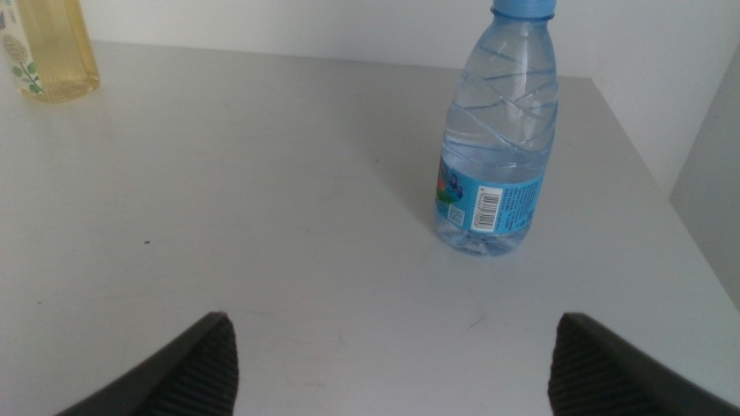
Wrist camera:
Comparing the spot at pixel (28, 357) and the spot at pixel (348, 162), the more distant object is the spot at pixel (348, 162).
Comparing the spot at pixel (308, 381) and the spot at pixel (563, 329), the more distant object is the spot at pixel (308, 381).
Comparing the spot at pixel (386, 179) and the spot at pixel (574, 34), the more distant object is the spot at pixel (574, 34).
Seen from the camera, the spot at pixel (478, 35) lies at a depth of 59.9 cm.
